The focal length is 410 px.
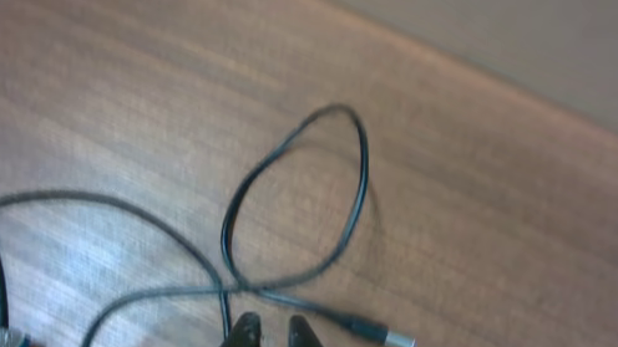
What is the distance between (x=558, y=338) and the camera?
204 millimetres

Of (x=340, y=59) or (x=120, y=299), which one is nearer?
(x=120, y=299)

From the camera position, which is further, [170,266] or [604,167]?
[604,167]

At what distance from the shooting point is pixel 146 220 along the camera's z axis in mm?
203

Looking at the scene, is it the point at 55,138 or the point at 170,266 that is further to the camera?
the point at 55,138

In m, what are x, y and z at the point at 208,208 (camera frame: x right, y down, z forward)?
(-0.054, 0.019, 0.212)

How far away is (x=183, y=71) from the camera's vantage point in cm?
26.1

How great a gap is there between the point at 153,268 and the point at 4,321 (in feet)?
0.222

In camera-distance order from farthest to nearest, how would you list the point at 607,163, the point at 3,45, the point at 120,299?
the point at 607,163 → the point at 3,45 → the point at 120,299

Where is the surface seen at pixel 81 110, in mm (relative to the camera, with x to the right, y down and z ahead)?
(-136, -38, 233)

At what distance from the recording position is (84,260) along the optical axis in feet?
0.614

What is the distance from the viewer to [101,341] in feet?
0.557

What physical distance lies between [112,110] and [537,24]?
259mm

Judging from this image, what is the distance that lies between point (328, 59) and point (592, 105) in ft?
0.569

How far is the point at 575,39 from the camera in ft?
0.825

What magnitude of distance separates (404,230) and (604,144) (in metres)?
0.162

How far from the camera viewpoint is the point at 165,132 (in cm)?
23.3

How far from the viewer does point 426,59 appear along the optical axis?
0.299 metres

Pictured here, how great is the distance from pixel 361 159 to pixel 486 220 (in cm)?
7.8

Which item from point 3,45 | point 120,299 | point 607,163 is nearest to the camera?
point 120,299

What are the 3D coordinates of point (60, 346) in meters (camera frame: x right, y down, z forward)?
(-0.110, 0.076, 0.166)

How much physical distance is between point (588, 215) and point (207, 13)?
0.281 m

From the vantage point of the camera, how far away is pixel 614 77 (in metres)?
0.257
